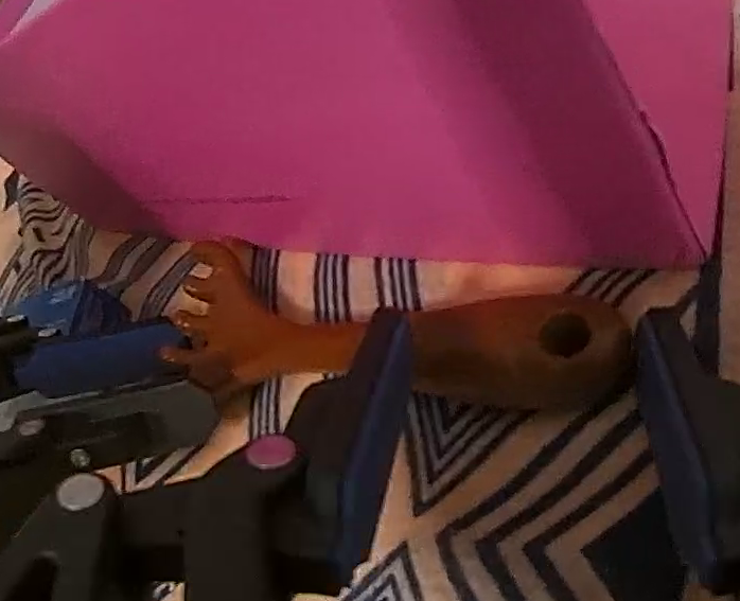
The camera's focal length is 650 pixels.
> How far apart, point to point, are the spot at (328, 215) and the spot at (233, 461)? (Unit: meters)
approx 0.091 m
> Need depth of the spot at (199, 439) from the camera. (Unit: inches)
That's 6.7 in.
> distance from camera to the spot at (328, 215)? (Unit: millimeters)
165 mm.
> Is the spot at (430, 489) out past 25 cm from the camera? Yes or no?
No
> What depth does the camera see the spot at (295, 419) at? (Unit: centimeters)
Roughly 9.6 cm.
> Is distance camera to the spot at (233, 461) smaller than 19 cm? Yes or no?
Yes
